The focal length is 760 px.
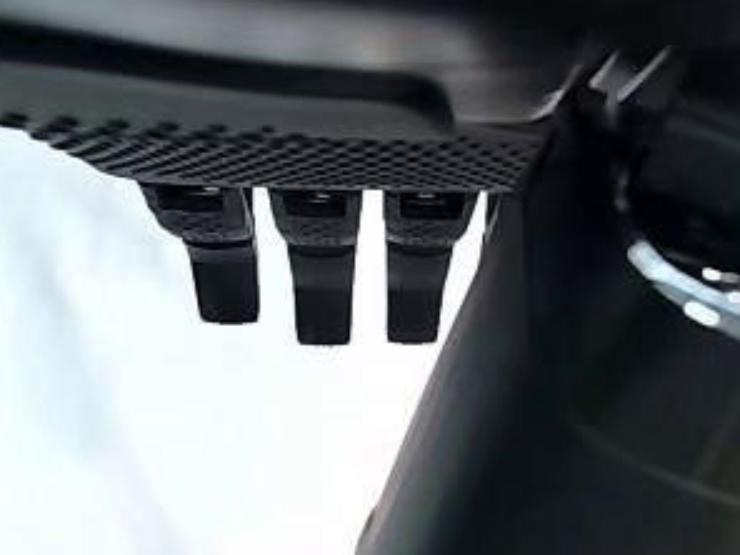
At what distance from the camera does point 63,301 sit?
302 mm

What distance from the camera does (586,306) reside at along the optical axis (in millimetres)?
59

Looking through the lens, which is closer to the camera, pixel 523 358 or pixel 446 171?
pixel 523 358

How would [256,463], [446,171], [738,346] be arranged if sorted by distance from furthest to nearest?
1. [256,463]
2. [446,171]
3. [738,346]

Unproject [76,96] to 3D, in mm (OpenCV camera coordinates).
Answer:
(-24, -15, 65)

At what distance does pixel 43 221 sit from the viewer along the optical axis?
30.9 centimetres

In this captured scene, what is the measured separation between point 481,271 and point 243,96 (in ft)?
0.089

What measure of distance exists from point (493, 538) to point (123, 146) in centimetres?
5.4

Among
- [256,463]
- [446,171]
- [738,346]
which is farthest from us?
[256,463]

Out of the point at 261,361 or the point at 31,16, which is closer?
the point at 31,16

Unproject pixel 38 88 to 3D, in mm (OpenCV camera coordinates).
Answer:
(-27, -15, 64)

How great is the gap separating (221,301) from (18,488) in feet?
0.527

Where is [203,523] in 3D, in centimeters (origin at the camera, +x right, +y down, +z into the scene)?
(-6.3, 9.5, 28.6)

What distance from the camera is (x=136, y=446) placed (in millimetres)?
289

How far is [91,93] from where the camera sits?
64mm

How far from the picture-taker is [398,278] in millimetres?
168

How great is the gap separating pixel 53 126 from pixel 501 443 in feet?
0.167

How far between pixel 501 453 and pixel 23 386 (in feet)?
0.903

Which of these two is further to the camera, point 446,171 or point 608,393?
point 446,171

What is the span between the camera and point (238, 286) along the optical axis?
7.06 inches

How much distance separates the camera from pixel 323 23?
5.4 centimetres

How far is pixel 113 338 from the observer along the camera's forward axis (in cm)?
29.8

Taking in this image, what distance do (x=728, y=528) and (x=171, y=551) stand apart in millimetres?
262
